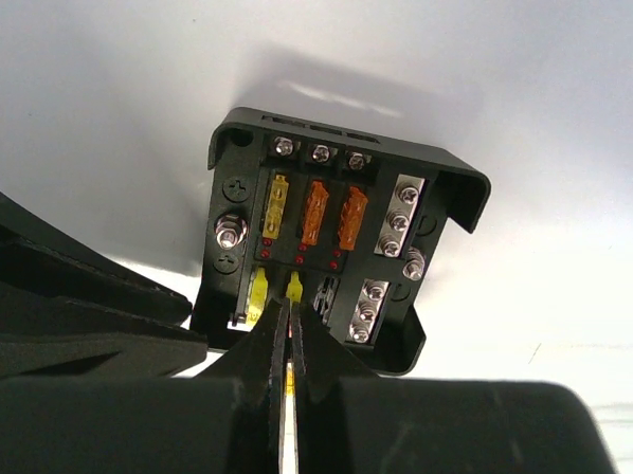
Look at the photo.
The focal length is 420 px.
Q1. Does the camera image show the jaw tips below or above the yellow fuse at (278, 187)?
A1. Below.

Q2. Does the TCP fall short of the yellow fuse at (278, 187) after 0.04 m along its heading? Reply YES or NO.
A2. NO.

